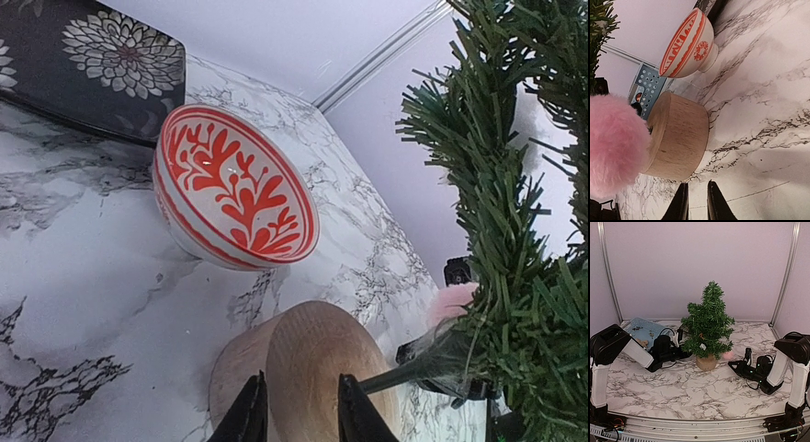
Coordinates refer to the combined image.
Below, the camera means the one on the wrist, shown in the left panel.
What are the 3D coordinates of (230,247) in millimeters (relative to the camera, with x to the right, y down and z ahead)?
(-31, 9, 136)

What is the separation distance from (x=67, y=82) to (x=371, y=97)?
0.643m

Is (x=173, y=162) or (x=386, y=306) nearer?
(x=173, y=162)

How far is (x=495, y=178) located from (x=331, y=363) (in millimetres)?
115

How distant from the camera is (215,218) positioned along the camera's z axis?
205mm

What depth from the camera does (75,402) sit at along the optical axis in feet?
0.300

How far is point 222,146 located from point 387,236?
1.163ft

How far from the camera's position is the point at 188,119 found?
0.566 ft

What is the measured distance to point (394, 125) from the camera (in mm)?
656

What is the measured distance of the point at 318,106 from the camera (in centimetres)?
71.5

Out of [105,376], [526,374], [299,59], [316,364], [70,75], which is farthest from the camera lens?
[299,59]

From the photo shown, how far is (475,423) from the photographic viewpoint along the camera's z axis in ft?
1.188

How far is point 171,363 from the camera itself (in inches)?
5.40

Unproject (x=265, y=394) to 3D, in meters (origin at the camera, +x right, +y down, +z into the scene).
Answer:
(-0.011, 0.054, 0.090)

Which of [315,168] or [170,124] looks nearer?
[170,124]

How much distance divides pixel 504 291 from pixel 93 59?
12.26 inches

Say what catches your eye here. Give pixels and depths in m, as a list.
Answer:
- red-and-white bowl (233, 188): 0.223 m

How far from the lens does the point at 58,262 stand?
11.9cm
